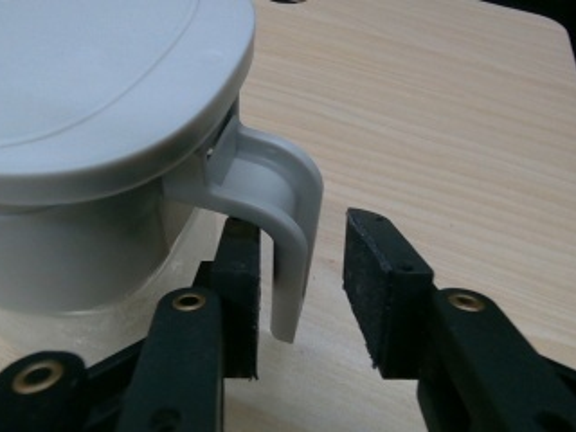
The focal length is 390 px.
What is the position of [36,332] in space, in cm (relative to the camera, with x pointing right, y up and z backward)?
(-8.7, -4.0, -13.0)

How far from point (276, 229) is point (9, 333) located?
11.6 cm

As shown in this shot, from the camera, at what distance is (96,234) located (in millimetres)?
70

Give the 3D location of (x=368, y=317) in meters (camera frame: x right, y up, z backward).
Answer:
(0.017, -0.022, -0.085)

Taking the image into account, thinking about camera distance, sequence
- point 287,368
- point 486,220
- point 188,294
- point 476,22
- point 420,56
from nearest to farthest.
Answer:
point 188,294 → point 287,368 → point 486,220 → point 420,56 → point 476,22

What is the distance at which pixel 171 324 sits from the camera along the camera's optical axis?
6.3 cm

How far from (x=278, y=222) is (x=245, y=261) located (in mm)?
14

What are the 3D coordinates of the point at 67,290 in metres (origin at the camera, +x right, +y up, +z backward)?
(-0.046, -0.016, -0.079)

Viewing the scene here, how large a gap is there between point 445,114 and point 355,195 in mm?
104

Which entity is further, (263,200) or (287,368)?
(287,368)

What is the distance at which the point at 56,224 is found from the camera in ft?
0.209

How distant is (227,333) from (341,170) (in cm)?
15.8

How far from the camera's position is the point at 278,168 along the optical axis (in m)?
0.096

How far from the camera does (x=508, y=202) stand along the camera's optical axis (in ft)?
0.722

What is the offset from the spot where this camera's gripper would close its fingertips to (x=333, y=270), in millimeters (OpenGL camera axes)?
(17, -19, -67)

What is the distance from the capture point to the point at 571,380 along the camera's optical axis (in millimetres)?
65

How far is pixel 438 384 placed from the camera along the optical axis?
7.0 cm

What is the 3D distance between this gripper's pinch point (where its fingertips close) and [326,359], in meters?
0.067

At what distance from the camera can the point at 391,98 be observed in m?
0.267

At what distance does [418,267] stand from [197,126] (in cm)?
4.9

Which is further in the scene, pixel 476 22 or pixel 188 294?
pixel 476 22

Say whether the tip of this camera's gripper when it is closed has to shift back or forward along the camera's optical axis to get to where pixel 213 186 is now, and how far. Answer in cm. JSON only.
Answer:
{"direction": "back", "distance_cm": 3.2}

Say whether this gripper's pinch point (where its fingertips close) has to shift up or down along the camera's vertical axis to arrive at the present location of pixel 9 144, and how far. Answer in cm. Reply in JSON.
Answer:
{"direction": "up", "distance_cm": 1.7}

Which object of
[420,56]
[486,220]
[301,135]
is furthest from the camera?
[420,56]

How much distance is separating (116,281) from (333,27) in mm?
298

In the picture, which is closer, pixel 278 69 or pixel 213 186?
pixel 213 186

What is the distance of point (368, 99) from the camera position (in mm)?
264
